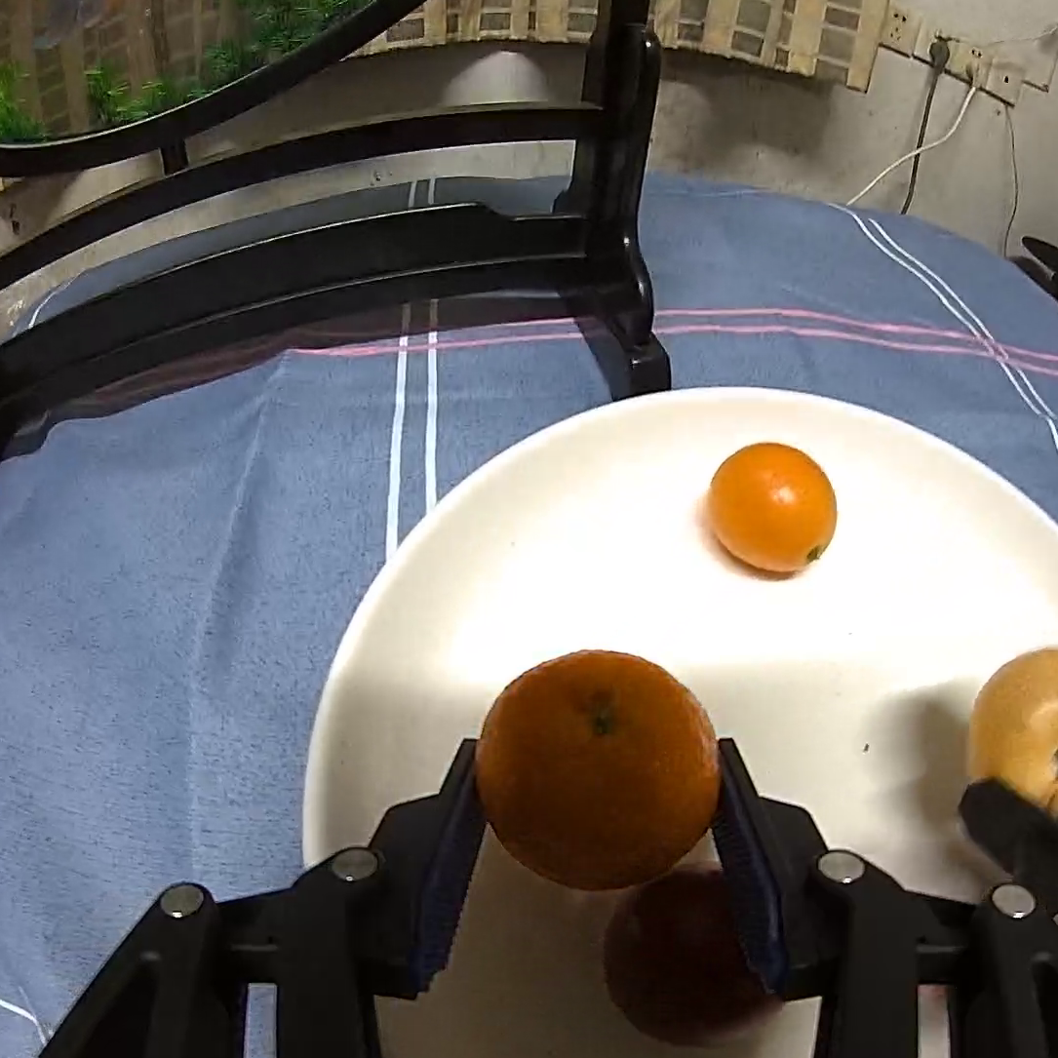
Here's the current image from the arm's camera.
Seen from the camera, does reaching the big orange @ (597,766) from its right put the hand between the small orange @ (772,508) and the big orange @ (597,766)?
yes
If the image is given a quarter turn counterclockwise, would the yellow fruit @ (1041,727) end up above or below the big orange @ (597,766)?
above
If I want to set a napkin beside the small orange @ (772,508) on the side away from the yellow fruit @ (1041,727), which side of the small orange @ (772,508) is that in the image, right or left?
left
